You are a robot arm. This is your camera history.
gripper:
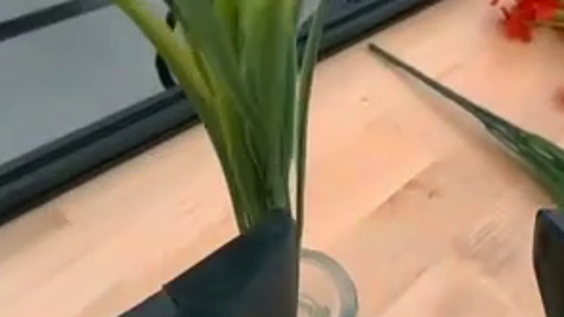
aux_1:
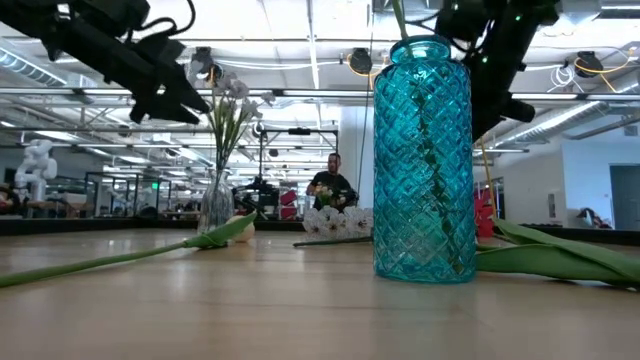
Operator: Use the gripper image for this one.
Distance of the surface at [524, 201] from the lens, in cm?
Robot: around 38.6 cm
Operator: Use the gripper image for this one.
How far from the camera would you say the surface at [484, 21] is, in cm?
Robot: around 51.8 cm
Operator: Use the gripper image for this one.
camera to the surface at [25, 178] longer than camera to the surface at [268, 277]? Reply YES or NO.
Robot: YES
